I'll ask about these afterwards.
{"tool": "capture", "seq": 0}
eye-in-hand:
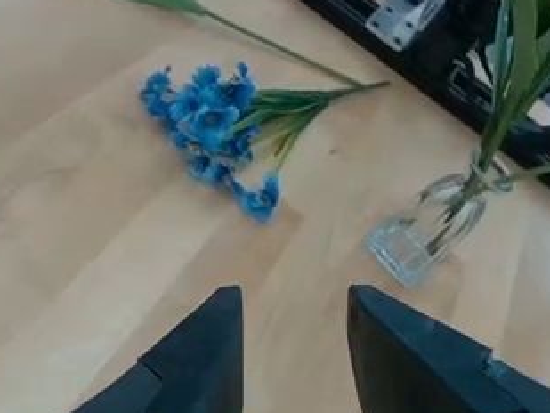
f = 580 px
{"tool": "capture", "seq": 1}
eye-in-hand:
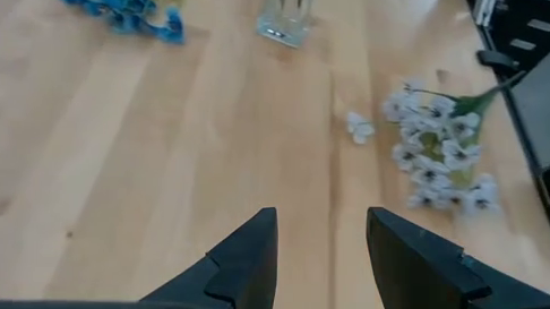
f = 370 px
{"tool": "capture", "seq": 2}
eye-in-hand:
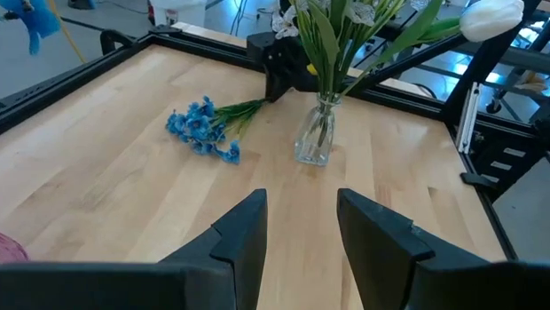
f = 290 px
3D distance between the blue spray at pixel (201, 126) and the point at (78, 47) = 2582 millimetres
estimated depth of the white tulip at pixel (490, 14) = 243 millimetres
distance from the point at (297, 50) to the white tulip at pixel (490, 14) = 304 millimetres
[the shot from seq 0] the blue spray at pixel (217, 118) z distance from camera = 419 millimetres
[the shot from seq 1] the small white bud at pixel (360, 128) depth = 374 millimetres
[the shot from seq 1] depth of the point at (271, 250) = 87 millimetres
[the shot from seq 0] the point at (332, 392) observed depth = 374 millimetres
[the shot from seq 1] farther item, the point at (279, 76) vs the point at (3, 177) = The point at (279, 76)
